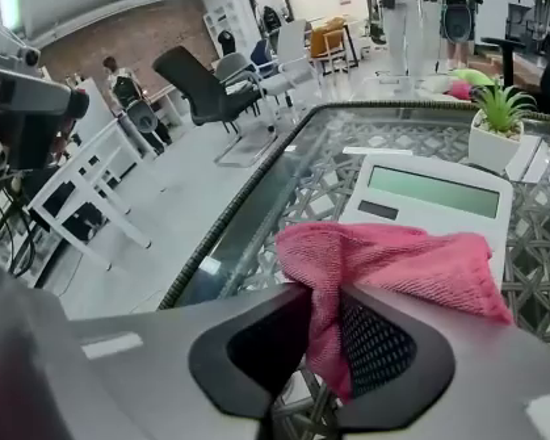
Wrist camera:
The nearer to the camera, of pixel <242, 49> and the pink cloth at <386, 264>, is the pink cloth at <386, 264>.
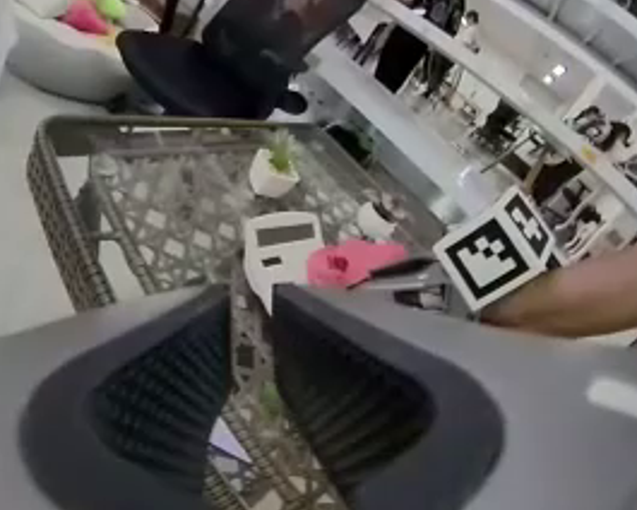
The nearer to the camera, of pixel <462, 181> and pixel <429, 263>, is pixel <429, 263>.
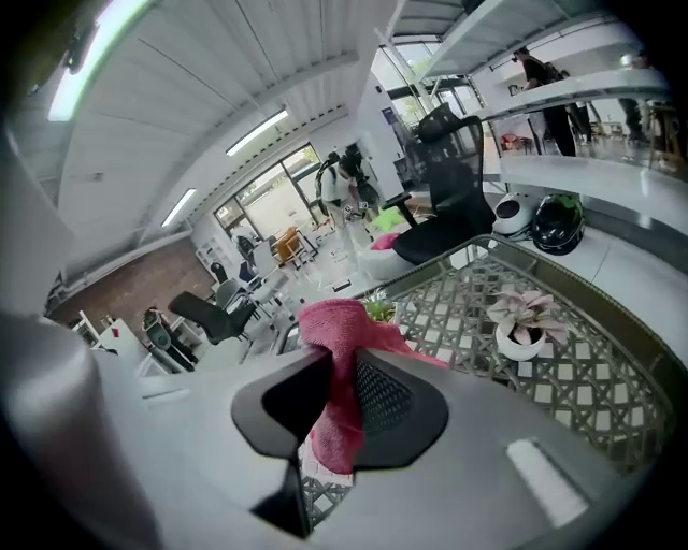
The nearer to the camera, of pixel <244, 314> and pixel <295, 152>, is pixel <244, 314>.
